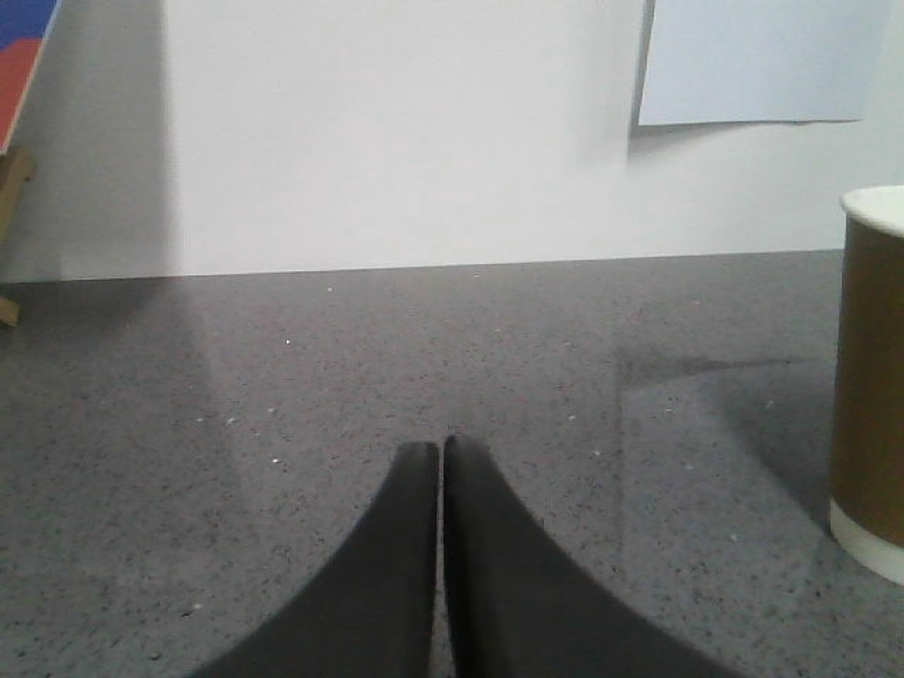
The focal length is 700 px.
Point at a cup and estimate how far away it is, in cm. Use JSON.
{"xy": [869, 373], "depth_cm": 25.1}
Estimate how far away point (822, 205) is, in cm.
61.3
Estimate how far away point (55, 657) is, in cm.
23.8
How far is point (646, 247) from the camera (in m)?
0.630
